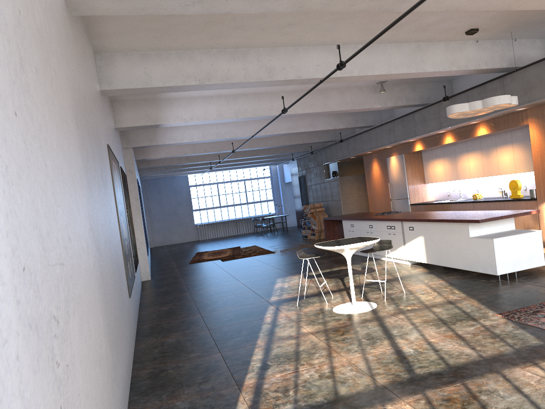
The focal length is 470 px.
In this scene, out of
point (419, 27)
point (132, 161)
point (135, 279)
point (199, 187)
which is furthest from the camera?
point (199, 187)

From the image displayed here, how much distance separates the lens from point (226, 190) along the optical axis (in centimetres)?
2607

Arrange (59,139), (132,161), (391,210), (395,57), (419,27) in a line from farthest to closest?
(391,210), (132,161), (395,57), (419,27), (59,139)

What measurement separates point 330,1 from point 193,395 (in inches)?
153

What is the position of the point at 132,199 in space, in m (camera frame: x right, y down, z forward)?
(-4.14, -0.38, 12.20)

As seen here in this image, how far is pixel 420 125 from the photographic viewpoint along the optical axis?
11222mm

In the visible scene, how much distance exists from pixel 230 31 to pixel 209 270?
751 centimetres

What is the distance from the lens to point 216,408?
3932mm

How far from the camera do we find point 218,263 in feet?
45.8

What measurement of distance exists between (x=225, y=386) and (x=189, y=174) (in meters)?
20.3

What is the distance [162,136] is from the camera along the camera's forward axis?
1232 centimetres

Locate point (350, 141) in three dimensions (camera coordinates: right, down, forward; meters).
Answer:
(1.85, -2.33, 15.07)

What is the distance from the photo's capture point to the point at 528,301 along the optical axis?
19.2 feet

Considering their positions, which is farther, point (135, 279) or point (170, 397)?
point (135, 279)

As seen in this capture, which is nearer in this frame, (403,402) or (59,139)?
(59,139)

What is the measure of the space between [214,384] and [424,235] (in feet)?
18.0

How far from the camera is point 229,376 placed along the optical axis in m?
4.61

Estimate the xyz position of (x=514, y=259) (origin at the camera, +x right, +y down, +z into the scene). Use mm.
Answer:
(3345, 667, 7107)

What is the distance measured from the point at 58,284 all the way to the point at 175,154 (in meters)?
13.7

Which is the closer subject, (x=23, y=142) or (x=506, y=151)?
(x=23, y=142)

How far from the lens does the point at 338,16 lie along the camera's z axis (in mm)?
6276

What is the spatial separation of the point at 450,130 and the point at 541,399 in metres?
8.48

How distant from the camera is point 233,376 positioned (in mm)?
4598
